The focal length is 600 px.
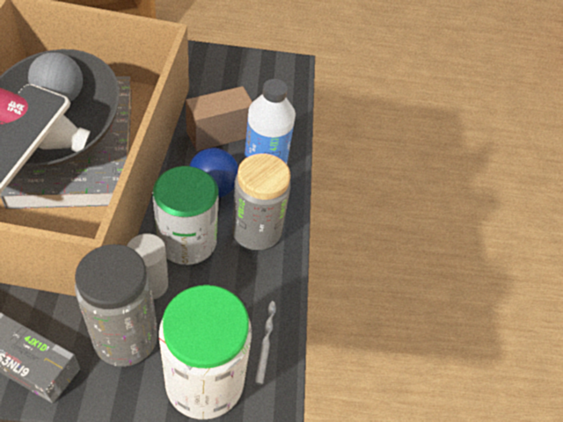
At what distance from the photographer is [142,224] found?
777mm

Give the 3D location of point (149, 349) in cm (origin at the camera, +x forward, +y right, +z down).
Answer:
(66.3, -14.6, 15.3)

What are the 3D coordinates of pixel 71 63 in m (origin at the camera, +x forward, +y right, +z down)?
(0.772, -0.270, -0.190)

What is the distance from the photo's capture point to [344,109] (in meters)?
2.157

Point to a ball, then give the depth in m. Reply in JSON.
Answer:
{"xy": [218, 168], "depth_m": 0.766}

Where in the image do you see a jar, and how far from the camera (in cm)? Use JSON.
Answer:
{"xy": [205, 350], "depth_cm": 52.8}

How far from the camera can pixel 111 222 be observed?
63.6 centimetres

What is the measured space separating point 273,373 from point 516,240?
4.681 feet

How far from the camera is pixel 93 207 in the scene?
2.565 ft

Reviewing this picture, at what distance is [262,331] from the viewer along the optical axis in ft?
2.320

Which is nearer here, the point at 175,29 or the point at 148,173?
the point at 148,173

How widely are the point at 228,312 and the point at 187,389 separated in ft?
0.285

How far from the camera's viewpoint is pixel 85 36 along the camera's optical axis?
34.29 inches

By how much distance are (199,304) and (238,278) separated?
19.4 cm

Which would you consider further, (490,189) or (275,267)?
(490,189)

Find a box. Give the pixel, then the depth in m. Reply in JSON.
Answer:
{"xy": [217, 118], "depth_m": 0.826}

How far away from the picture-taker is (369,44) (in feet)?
7.866

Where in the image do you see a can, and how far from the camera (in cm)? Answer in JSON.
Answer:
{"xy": [186, 214], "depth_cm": 66.3}

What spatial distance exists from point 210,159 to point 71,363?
0.971 ft

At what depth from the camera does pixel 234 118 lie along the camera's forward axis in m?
0.841

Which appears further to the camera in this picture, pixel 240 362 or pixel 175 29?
pixel 175 29
